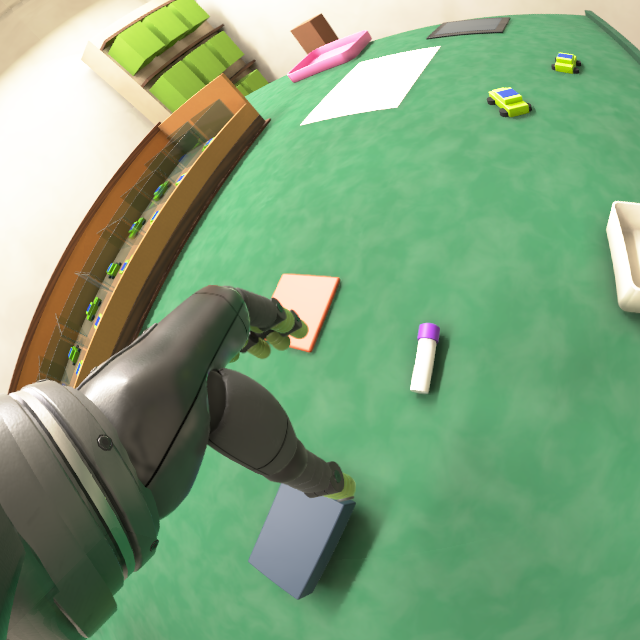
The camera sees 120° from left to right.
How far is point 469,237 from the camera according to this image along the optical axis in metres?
0.359

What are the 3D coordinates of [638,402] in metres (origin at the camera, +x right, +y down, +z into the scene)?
(0.314, 0.081, 0.174)

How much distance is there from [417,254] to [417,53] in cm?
87.1

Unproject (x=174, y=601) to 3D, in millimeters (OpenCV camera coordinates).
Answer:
(-257, 497, 330)

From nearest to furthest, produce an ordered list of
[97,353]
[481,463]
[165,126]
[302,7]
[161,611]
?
[481,463], [161,611], [97,353], [165,126], [302,7]

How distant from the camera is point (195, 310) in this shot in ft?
0.359

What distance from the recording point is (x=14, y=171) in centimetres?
116.9

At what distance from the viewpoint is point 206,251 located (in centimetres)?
72.4

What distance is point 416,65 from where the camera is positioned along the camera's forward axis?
656 mm

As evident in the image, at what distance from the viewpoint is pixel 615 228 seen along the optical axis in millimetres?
215

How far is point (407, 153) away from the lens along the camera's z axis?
495 millimetres

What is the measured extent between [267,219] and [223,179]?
406 millimetres

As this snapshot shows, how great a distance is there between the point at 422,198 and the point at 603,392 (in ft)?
1.199

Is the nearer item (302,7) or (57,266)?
(57,266)

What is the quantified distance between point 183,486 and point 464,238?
0.402 m

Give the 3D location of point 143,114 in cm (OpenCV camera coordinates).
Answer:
(-142.1, -165.5, 177.8)

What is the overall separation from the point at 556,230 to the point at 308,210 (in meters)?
0.433

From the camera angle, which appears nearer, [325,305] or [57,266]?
[325,305]

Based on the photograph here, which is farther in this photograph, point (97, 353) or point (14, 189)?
point (14, 189)

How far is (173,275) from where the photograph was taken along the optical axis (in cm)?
77.9

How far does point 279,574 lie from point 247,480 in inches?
5.89

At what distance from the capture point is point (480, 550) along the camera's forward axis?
205 mm

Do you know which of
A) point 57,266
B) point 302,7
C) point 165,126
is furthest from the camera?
point 302,7
